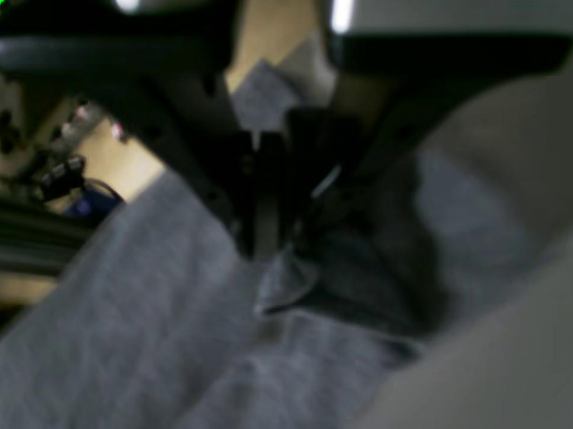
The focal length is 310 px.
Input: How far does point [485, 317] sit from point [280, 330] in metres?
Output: My estimate is 0.092 metres.
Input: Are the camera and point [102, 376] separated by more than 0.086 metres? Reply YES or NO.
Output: YES
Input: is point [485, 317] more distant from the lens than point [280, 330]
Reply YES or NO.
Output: NO
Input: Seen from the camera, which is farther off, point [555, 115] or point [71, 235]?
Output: Point [71, 235] is more distant.
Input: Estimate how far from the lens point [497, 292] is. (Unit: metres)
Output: Around 0.131 metres.
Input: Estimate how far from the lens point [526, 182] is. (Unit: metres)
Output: It's roughly 0.140 metres from the lens.
